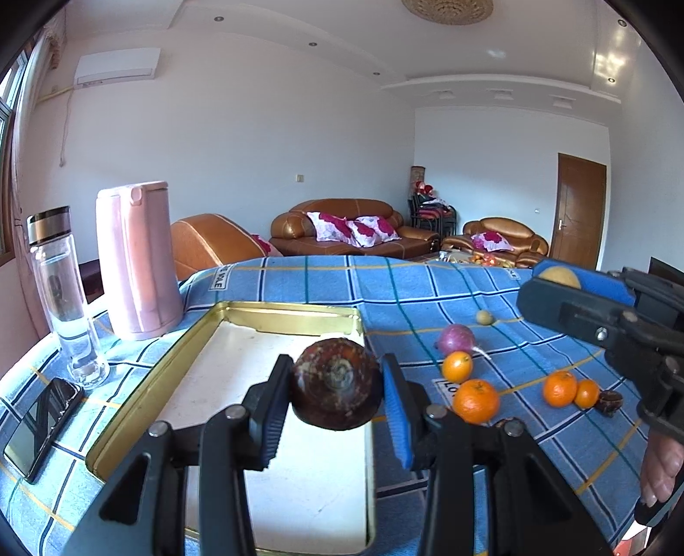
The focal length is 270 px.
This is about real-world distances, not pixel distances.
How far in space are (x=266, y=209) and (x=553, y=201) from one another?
410.9 centimetres

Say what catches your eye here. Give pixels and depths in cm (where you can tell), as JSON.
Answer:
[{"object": "glass bottle", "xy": [65, 292]}, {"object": "dark brown round fruit", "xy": [337, 395], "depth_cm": 9.7}, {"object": "gold tin tray", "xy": [274, 307], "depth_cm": 34.3}, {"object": "blue cloth", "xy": [408, 289], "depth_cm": 46.9}, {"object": "phone", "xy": [41, 423]}, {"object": "small yellow fruit", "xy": [484, 318], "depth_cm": 40.6}]

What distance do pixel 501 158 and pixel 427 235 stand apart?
6.423 feet

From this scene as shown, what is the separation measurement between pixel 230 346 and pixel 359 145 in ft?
12.15

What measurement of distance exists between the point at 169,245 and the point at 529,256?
3.74 m

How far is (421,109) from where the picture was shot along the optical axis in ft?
13.38

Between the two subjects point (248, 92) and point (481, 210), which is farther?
point (481, 210)

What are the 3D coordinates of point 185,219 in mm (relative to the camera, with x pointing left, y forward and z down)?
(891, 1312, -349)

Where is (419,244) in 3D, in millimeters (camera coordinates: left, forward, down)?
(-964, 3201, -425)

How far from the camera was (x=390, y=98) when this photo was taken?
3623mm

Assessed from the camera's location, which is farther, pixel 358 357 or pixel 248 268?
pixel 248 268

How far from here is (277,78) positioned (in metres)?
2.27

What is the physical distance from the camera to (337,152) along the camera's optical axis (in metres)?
3.18

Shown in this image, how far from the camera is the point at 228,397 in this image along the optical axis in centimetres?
22.8

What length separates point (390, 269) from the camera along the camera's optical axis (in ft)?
1.62

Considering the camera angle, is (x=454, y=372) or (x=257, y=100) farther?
(x=257, y=100)

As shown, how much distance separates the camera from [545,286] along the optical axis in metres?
0.08

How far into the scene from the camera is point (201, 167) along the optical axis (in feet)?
6.75
